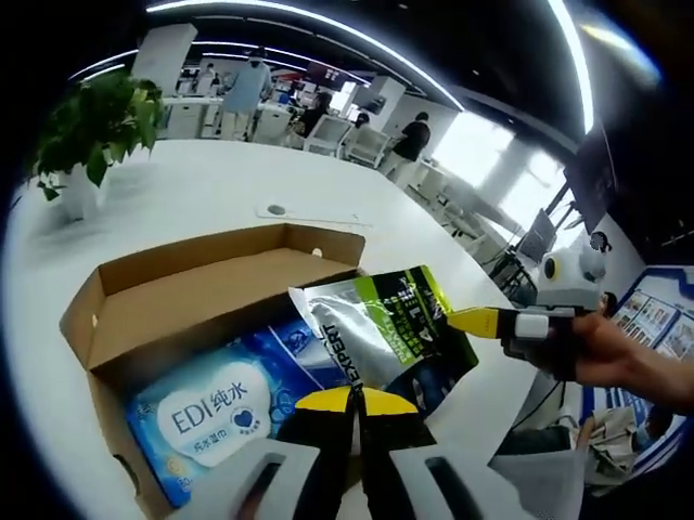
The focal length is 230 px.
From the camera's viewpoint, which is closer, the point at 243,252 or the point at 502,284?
the point at 243,252

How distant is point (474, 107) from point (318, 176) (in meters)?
4.842

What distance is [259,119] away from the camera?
203.1 cm

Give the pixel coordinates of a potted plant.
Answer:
(92, 119)

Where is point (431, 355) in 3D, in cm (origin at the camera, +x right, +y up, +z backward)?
(6.2, -6.2, -17.9)

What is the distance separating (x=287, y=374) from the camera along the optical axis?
0.183 metres

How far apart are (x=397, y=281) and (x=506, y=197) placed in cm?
438.7

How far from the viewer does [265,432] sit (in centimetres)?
14.2

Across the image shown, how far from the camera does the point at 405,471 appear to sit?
4.4 centimetres

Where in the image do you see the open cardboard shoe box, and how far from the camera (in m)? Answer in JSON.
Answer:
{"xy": [195, 293], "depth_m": 0.179}

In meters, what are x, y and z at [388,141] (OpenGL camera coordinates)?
(0.457, 2.064, -2.865)

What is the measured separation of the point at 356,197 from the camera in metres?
0.688

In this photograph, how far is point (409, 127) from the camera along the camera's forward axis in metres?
2.675

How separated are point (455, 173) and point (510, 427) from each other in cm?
470.7

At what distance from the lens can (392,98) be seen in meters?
4.150

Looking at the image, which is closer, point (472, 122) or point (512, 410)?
point (512, 410)

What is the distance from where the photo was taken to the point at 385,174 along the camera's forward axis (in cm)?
324.6

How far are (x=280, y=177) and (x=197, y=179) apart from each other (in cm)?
24.2

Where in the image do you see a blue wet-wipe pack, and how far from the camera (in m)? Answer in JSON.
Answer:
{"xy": [211, 412], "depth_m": 0.132}

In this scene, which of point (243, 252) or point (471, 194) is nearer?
point (243, 252)
